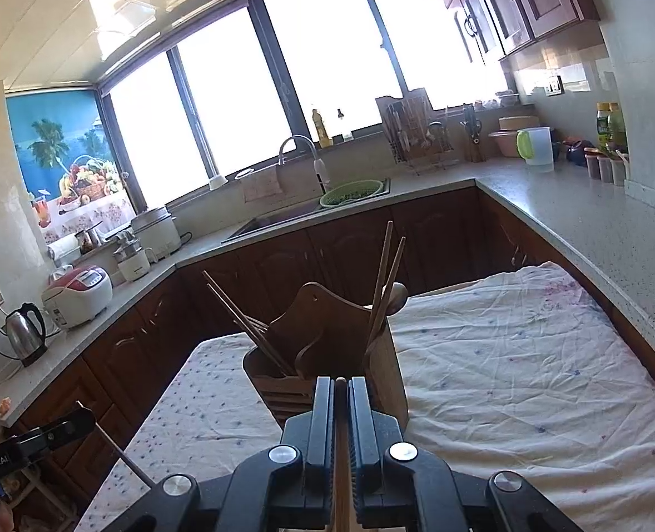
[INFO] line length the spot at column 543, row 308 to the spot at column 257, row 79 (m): 2.05
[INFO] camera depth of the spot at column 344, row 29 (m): 1.69
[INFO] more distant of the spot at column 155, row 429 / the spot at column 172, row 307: spot at column 172, row 307
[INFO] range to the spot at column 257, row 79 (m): 1.90
